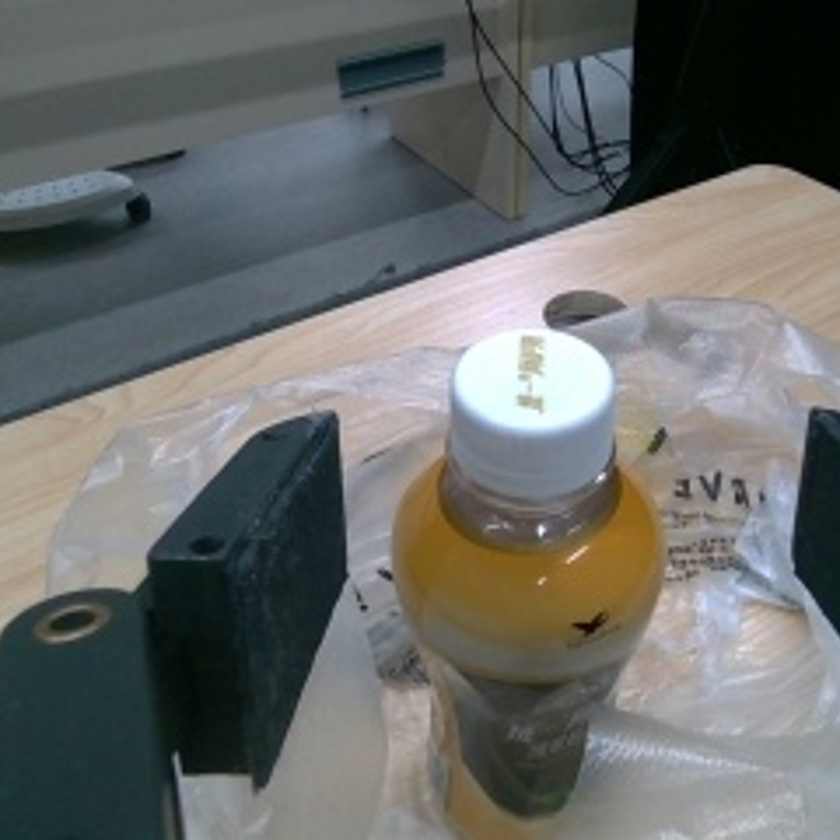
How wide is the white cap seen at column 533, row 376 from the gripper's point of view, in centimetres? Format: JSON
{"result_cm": 2.8}
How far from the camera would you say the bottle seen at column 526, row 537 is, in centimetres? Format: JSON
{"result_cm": 14.1}
